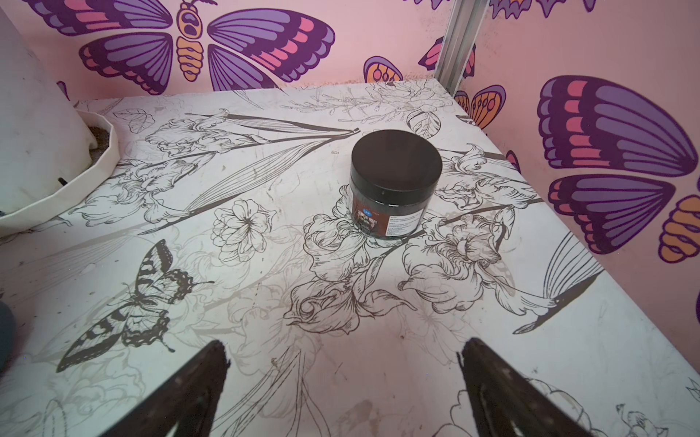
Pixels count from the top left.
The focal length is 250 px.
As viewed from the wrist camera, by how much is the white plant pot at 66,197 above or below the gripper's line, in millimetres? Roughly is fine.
up: 5

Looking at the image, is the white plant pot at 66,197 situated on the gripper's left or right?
left

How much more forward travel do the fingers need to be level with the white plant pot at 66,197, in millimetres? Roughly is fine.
133

